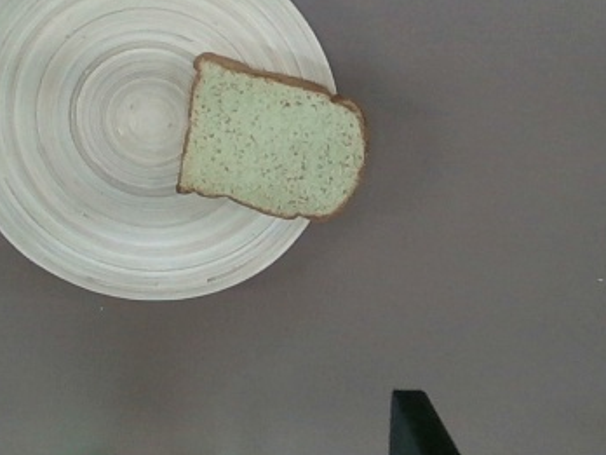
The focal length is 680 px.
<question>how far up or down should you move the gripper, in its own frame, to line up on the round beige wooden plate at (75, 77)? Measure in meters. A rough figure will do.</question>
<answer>0.08 up</answer>
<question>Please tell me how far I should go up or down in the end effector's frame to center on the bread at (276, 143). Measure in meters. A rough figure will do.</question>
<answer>0.03 up</answer>
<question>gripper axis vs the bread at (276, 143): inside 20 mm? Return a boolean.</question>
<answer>false</answer>
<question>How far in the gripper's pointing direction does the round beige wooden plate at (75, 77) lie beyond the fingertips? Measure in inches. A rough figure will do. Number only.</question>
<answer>15</answer>
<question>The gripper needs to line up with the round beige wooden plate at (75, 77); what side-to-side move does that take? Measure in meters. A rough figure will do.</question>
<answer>0.12 left</answer>
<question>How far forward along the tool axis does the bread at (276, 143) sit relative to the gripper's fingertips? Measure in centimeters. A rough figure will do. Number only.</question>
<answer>36</answer>
